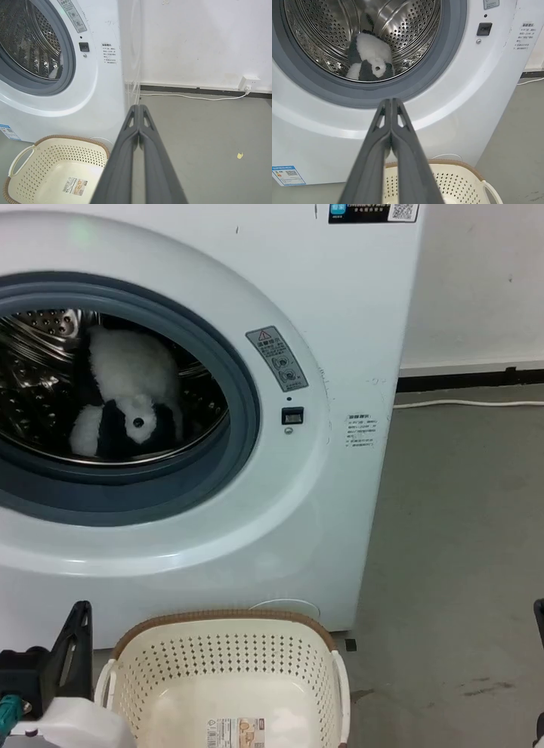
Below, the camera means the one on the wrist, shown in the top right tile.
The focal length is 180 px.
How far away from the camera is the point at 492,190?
0.42 metres

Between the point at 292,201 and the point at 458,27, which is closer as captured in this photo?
the point at 458,27

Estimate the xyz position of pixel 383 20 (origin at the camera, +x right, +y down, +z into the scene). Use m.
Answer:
(-0.090, -0.301, 0.639)

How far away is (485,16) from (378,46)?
0.35 metres

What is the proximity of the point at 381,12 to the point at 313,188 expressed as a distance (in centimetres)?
63.1

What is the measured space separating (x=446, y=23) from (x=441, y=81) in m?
0.12

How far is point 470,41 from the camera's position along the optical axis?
12.74 inches

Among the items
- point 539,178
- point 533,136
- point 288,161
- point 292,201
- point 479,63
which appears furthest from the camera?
point 533,136

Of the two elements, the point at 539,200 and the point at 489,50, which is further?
the point at 539,200

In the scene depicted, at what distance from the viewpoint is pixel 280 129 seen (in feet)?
1.21

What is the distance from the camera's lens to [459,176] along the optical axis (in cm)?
49.5

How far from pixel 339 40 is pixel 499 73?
530 mm

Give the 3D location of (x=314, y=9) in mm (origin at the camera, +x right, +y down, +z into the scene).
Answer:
(-310, -303, 550)

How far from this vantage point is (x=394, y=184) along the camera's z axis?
50.1cm

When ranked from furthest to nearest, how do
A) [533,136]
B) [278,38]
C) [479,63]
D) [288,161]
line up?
[533,136], [288,161], [479,63], [278,38]

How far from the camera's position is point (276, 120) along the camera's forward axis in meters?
0.35

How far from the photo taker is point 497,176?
24.50 inches

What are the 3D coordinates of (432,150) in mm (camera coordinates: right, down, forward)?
(60, 129, 487)

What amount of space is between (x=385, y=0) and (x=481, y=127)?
0.51 meters

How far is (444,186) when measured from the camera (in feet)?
1.72

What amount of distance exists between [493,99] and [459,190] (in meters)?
0.28

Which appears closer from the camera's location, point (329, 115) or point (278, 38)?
point (278, 38)

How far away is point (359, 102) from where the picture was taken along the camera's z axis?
380mm
